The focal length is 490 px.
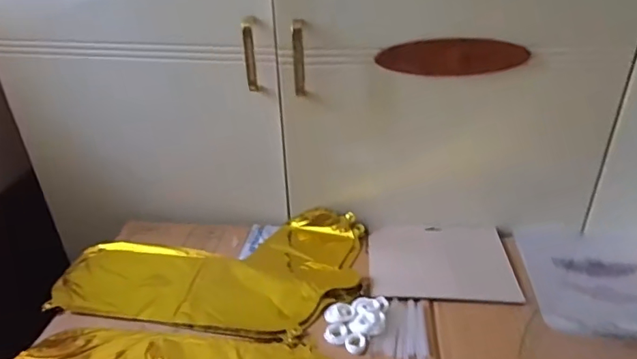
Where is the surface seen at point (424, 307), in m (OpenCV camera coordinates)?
(0.136, 0.164, 0.624)

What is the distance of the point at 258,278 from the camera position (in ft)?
2.194

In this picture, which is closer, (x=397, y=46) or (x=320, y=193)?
(x=397, y=46)

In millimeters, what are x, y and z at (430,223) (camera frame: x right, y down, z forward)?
(177, 70, 775)

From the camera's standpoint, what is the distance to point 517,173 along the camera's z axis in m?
0.747

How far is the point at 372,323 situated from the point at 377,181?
9.44 inches

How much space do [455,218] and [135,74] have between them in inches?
21.17

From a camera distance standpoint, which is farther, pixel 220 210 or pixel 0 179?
pixel 0 179

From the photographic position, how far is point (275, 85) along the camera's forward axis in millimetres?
691

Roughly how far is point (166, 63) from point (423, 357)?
52.3 cm

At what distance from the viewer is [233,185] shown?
78.4 cm

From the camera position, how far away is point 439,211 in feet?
2.532

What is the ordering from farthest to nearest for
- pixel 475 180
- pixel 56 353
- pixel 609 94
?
1. pixel 475 180
2. pixel 609 94
3. pixel 56 353

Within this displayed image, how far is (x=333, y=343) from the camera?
0.576 metres

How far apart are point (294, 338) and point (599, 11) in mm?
566

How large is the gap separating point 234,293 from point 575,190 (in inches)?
20.44

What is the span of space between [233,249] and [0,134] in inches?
22.30

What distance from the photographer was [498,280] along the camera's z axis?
664 millimetres

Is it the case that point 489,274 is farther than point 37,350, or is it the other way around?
point 489,274

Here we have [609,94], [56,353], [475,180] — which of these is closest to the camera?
[56,353]

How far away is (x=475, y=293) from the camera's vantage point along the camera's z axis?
2.128 feet

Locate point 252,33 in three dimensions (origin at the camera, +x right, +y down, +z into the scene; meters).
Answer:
(-0.087, -0.192, 0.642)

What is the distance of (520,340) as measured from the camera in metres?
0.583
